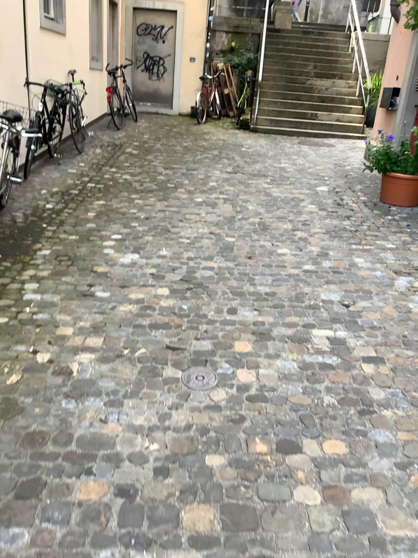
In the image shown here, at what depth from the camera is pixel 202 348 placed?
263 centimetres

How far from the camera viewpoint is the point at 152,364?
2488 mm

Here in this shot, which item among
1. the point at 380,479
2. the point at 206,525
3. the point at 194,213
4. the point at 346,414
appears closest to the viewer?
the point at 206,525

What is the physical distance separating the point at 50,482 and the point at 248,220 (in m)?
3.29

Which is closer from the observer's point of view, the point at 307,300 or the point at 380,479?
the point at 380,479

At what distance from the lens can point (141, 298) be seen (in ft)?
10.2

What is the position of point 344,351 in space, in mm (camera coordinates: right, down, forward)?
(782, 449, 2682)

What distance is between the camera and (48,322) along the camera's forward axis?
2.80 meters

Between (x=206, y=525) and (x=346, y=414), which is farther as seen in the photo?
(x=346, y=414)

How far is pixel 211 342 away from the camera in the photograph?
2.69m

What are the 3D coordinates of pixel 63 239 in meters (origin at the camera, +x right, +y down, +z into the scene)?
(-1.23, -0.28, 3.95)

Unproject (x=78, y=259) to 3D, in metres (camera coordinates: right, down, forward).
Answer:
(-1.01, -0.10, 3.62)

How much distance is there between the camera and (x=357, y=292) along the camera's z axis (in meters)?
3.36

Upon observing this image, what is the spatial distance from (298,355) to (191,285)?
3.30 feet

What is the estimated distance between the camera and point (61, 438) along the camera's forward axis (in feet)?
6.55

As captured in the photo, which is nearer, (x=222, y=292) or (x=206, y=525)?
(x=206, y=525)

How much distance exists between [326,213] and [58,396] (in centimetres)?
358

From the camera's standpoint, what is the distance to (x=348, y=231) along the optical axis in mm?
4492

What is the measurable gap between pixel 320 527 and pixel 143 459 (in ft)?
2.37

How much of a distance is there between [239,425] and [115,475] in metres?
0.59

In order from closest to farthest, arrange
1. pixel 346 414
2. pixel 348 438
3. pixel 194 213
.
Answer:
pixel 348 438 < pixel 346 414 < pixel 194 213

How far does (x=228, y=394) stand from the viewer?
2.29 meters

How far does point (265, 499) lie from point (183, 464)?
1.17 feet
